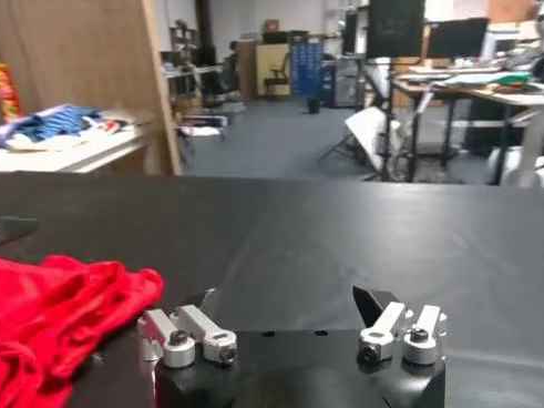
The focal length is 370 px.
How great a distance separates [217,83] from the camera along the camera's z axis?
5934 millimetres

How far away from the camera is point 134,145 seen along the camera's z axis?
1148 mm

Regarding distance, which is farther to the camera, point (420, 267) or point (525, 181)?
point (525, 181)

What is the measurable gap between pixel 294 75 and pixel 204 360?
7.365m

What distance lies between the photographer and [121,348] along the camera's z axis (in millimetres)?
284

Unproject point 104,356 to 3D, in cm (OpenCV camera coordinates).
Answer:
(-13.0, 11.8, 27.8)

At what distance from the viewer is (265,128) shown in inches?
197.22

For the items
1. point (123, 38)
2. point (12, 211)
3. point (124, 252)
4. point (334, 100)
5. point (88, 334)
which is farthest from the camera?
point (334, 100)

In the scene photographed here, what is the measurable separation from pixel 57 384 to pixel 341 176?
115.67 inches

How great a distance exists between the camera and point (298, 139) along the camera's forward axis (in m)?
4.389

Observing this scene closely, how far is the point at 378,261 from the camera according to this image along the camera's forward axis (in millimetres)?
381

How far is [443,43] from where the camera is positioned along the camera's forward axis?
11.391ft

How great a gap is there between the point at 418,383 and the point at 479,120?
3.980 m

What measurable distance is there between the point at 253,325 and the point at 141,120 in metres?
1.062

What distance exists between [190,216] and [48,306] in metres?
0.230

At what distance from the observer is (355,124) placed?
3.098 meters

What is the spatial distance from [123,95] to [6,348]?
1.420 metres

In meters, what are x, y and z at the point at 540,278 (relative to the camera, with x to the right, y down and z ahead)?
(0.250, 0.070, 0.338)

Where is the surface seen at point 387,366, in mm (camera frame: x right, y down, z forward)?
(45, 63, 140)

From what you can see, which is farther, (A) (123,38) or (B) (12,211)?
(A) (123,38)

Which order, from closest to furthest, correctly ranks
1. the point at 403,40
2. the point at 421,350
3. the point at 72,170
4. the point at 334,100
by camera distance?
1. the point at 421,350
2. the point at 72,170
3. the point at 403,40
4. the point at 334,100

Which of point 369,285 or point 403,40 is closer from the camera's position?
point 369,285

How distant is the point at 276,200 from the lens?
1.774 feet
